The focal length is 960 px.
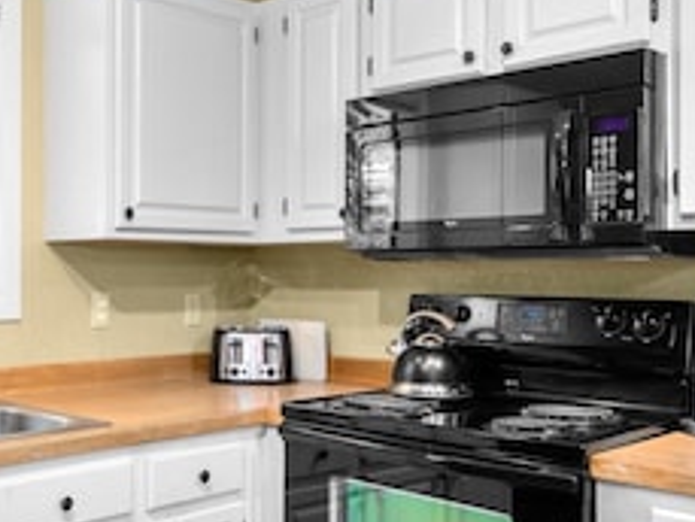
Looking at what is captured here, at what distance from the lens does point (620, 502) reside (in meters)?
2.06

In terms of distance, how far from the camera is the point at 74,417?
7.68 feet

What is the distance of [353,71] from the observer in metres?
2.93

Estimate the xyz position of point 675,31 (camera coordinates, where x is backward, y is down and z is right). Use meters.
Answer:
(-2.38, -0.52, 0.71)

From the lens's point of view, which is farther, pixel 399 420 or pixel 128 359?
pixel 128 359

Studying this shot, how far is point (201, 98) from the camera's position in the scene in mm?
2971

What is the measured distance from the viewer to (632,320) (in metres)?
2.65

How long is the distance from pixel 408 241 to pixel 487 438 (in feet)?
2.44

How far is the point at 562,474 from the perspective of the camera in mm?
2073

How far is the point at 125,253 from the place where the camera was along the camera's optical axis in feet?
10.2

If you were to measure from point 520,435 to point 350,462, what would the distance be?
439mm

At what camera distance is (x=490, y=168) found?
103 inches

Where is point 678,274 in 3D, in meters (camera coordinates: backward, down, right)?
(-2.71, 0.04, 0.82)

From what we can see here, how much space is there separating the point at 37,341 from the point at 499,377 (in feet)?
4.46

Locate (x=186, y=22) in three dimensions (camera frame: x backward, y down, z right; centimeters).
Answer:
(-292, -74, -50)

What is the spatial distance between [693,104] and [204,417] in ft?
4.38

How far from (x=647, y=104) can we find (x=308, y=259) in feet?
4.57

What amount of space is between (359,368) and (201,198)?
793 mm

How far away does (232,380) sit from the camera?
124 inches

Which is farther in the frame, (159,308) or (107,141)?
(159,308)
